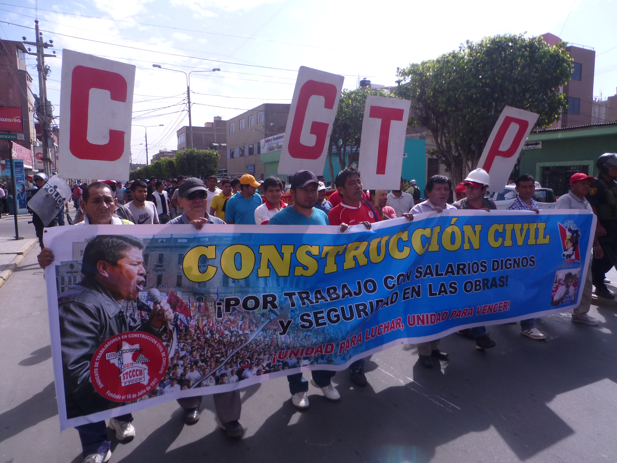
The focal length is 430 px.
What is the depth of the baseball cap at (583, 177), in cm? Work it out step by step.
Edges: (569, 180), (594, 178)
True size ≈ 28.4 cm
Apparent size = √((594 − 569)² + (180 − 178)²) = 25 px
Distance = focal length × true size / apparent size = 430 × 28.4 / 25 = 488.5 cm
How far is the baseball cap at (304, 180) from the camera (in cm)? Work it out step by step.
Edges: (290, 184), (316, 176)
True size ≈ 19.4 cm
Apparent size = √((316 − 290)² + (184 − 176)²) = 27 px
Distance = focal length × true size / apparent size = 430 × 19.4 / 27 = 309.0 cm
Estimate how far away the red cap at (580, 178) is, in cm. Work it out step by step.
Edges: (569, 180), (594, 178)
True size ≈ 28.4 cm
Apparent size = √((594 − 569)² + (180 − 178)²) = 25 px
Distance = focal length × true size / apparent size = 430 × 28.4 / 25 = 488.5 cm
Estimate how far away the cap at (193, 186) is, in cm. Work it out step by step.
Edges: (178, 195), (206, 188)
True size ≈ 18.9 cm
Apparent size = √((206 − 178)² + (195 − 188)²) = 29 px
Distance = focal length × true size / apparent size = 430 × 18.9 / 29 = 280.2 cm
